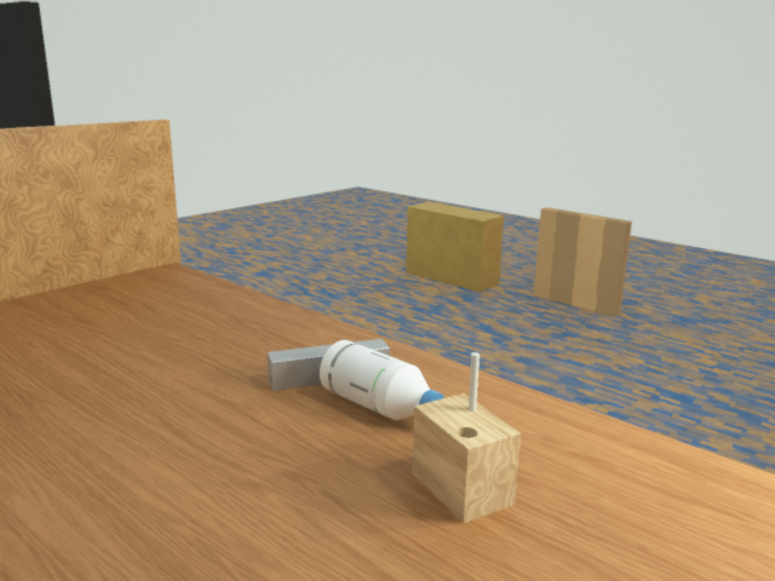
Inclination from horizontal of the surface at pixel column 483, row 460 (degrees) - 90 degrees
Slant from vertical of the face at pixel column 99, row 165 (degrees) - 0 degrees
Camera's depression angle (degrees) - 18 degrees
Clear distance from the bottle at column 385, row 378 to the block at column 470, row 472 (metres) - 0.052 m
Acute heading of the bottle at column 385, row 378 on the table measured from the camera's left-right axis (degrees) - 42 degrees
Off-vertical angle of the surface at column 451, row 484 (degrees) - 0 degrees
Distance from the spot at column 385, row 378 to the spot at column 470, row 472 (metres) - 0.192 m
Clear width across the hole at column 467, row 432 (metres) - 0.019 m
